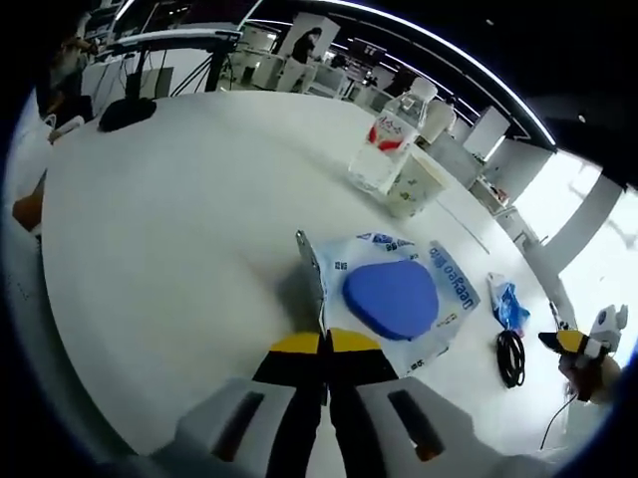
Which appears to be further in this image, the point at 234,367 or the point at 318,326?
the point at 318,326

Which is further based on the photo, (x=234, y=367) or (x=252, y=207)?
(x=252, y=207)

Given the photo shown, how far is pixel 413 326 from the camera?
0.505 feet

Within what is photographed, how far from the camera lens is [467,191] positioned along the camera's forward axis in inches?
31.67

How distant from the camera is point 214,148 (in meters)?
0.21

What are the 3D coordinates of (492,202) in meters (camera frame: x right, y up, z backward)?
(2.695, 0.554, -2.564)

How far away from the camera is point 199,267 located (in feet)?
0.40

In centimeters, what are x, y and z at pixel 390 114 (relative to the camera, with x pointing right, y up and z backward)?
(7.8, 14.9, -21.5)

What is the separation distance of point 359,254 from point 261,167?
0.15 metres

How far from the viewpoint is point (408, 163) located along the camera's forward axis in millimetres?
241

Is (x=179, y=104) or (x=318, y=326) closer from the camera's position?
(x=318, y=326)

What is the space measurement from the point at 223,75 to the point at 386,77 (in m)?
3.69

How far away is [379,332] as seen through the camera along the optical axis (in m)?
0.14

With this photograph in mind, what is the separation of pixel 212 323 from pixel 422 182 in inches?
9.97

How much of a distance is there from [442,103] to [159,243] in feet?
9.67

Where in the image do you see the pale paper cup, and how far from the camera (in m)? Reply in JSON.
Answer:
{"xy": [415, 183], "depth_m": 0.239}

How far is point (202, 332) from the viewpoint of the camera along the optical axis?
99 millimetres

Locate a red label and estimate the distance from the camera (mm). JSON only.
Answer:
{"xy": [388, 139], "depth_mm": 229}

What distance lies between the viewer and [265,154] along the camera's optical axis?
9.66 inches
